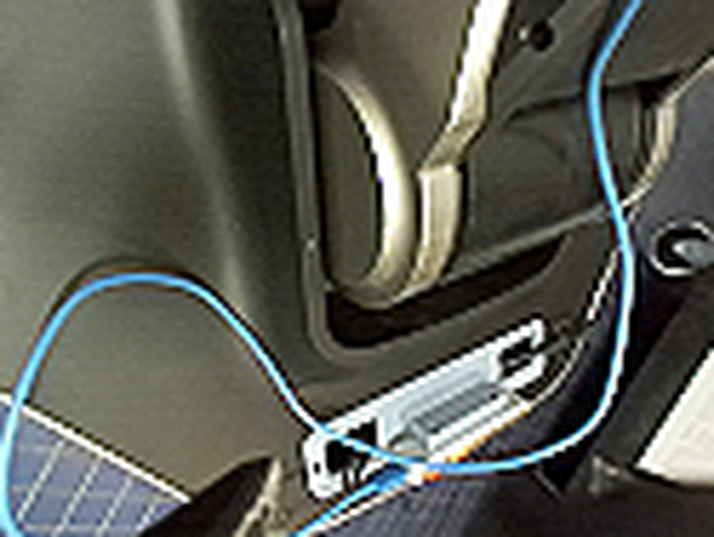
The distance from the camera to the surface at (231, 385) is 10.4 inches.
Of the surface at (254, 425) and the surface at (191, 128), the camera is farther from the surface at (254, 425).
Along the camera's viewing axis, the surface at (42, 299) is 8.1 inches out.
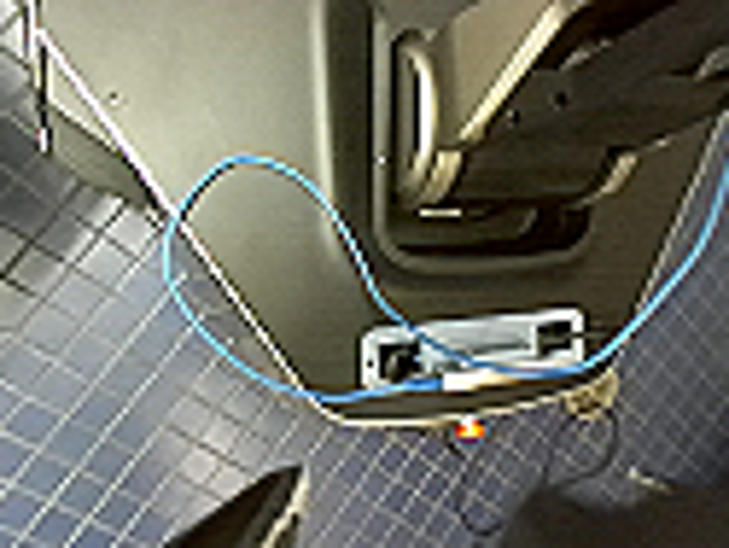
The distance from the camera to the surface at (504, 271) is 16.4 inches.
Of the surface at (504, 311) and the surface at (119, 90), the camera is farther from the surface at (504, 311).
Along the camera's viewing axis, the surface at (469, 376) is 15.6 inches out.
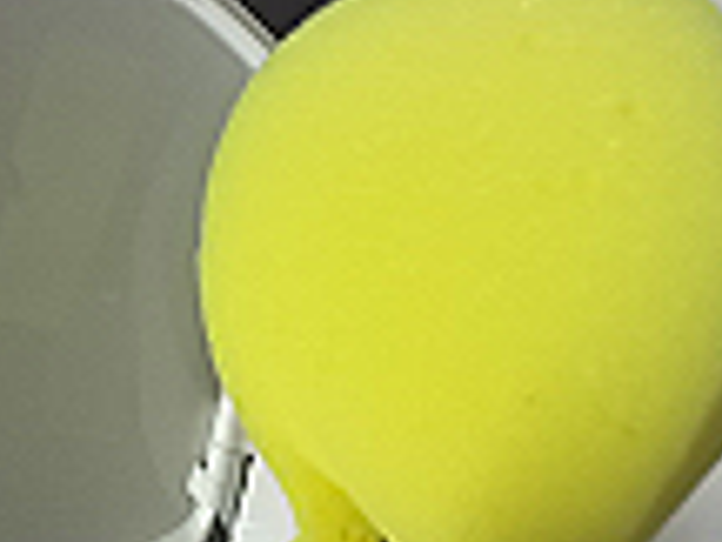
The distance from the camera to the surface at (70, 531) is 12.1 inches.
Along the camera's viewing axis, the surface at (137, 143) is 11.1 inches out.
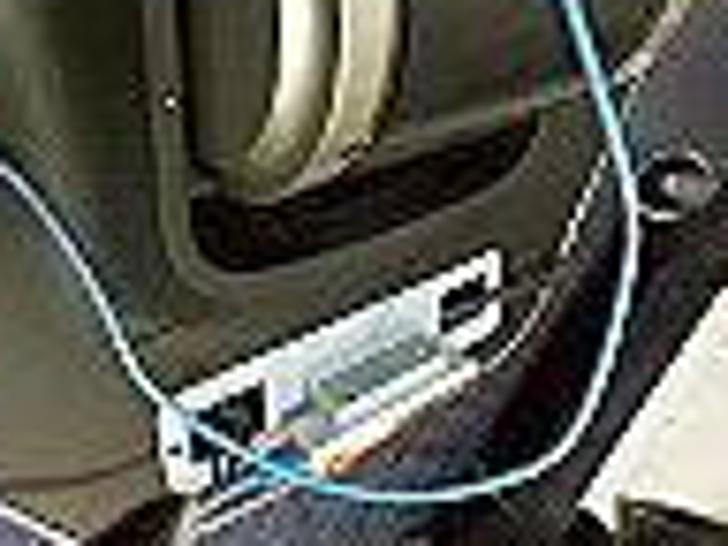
The distance from the camera to the surface at (693, 390) is 40.8 inches.
Along the camera's viewing axis, the surface at (724, 87) is 52.4 inches out.
